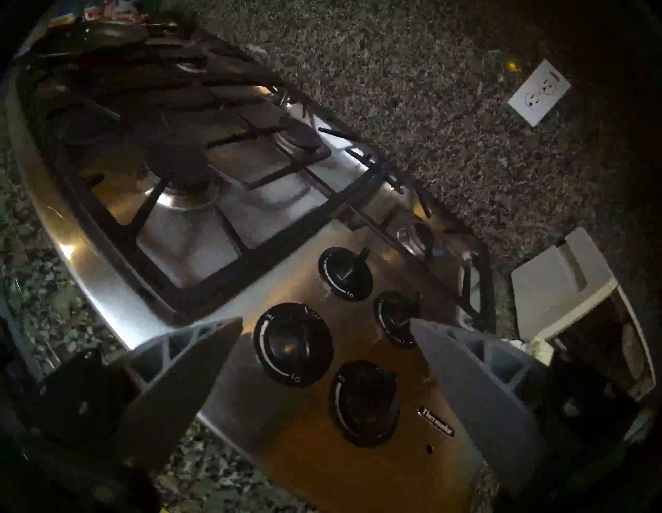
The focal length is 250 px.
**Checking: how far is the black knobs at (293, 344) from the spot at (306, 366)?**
0.020 meters.

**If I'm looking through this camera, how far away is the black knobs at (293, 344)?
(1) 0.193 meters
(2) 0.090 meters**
(1) 0.193 meters

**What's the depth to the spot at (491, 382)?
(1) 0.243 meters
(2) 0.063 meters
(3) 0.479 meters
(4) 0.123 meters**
(2) 0.063 meters

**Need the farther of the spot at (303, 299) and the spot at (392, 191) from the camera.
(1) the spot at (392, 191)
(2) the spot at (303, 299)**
(1) the spot at (392, 191)

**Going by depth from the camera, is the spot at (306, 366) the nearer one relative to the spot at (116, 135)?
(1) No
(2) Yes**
(2) Yes

